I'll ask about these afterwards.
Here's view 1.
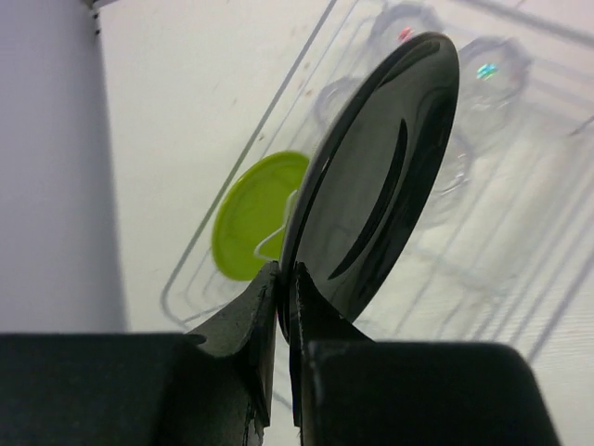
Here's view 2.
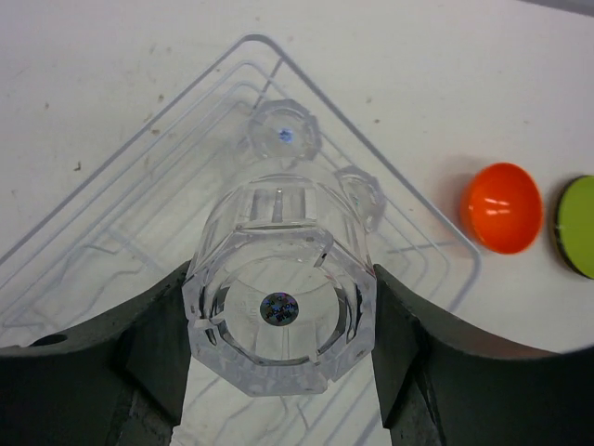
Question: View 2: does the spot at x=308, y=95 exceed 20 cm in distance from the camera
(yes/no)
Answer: yes

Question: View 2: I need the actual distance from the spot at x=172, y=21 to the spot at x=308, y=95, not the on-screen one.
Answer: approx. 16.8 cm

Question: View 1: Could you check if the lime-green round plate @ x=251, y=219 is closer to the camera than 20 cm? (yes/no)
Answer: no

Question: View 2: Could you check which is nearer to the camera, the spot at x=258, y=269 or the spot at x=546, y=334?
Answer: the spot at x=258, y=269

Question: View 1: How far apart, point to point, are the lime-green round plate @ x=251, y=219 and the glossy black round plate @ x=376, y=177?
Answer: approx. 20.6 cm

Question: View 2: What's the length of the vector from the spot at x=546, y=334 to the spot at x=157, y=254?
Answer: approx. 53.3 cm

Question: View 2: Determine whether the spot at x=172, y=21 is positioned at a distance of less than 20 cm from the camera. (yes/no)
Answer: no

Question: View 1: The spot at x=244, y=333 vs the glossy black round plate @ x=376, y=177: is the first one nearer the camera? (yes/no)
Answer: yes

